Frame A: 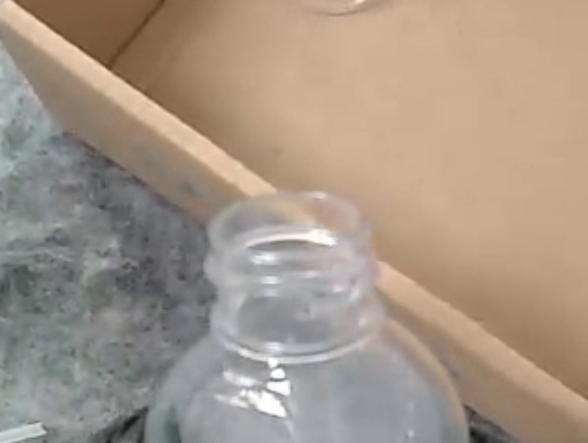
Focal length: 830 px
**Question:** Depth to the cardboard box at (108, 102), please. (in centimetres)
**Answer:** Close to 17.6 cm.

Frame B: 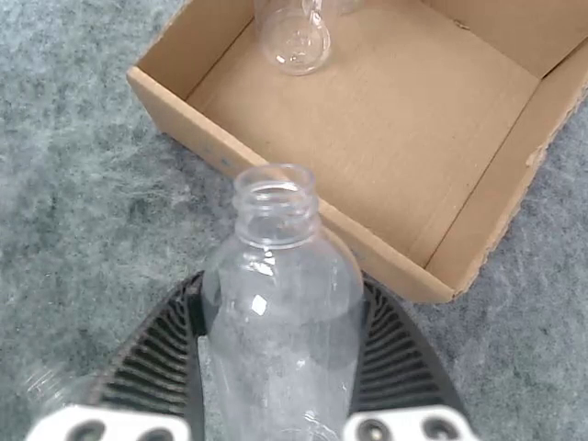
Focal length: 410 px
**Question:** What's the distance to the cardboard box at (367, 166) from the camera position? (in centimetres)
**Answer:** Depth: 22.4 cm.

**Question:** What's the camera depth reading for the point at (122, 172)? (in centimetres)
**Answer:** Close to 21.5 cm.

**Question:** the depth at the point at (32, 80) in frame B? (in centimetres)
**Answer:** Roughly 22.4 cm.

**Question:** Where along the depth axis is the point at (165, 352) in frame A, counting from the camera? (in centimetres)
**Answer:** It's 20.9 cm away.

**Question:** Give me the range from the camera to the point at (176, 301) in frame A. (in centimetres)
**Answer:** Around 21.3 cm.

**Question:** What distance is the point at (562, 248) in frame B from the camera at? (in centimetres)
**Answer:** 22.5 cm, roughly.

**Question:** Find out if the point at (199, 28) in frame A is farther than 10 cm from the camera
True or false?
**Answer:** True.

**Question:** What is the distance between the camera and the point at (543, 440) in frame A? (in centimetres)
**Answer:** 18.5 cm, roughly.

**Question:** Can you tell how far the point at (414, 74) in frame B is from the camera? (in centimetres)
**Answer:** Estimated at 23.9 cm.

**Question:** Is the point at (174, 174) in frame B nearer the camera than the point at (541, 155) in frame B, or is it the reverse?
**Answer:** The point at (541, 155) in frame B is closer to the camera.

